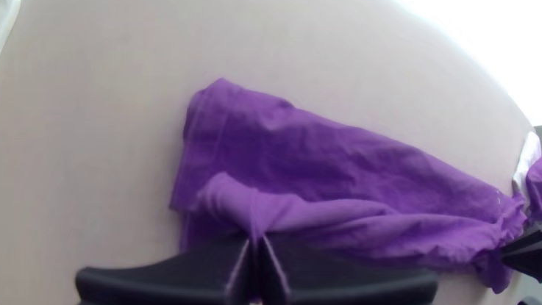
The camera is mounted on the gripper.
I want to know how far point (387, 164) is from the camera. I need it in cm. About 22.5 cm from the camera.
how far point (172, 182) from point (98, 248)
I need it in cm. My estimate is 9.0 cm.
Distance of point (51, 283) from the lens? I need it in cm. I'd say 14.6 cm.
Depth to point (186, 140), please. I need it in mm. It's 165 mm away.
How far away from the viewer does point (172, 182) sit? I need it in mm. 191 mm or so.
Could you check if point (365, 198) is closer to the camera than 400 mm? yes
